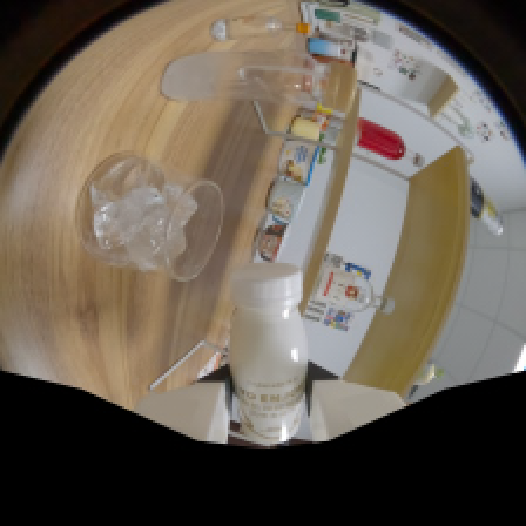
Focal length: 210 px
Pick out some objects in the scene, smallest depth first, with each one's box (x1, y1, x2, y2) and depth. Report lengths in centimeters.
1. clear glass with ice: [77, 153, 223, 282]; 9.0 cm
2. wooden shelf: [298, 70, 359, 312]; 16.3 cm
3. red bottle: [357, 117, 423, 167]; 16.9 cm
4. clear glass bottle: [317, 268, 394, 315]; 18.7 cm

